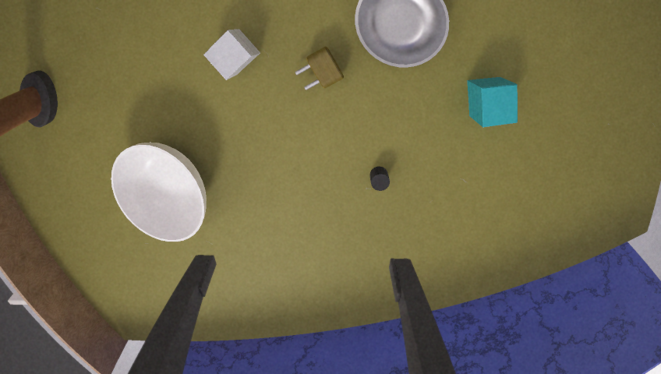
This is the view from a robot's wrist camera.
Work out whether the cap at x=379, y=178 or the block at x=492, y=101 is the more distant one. The cap.
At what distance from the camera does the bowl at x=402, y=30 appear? 30 centimetres.
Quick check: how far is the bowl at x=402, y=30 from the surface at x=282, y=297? 43 centimetres.
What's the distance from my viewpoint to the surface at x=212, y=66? 33 centimetres.
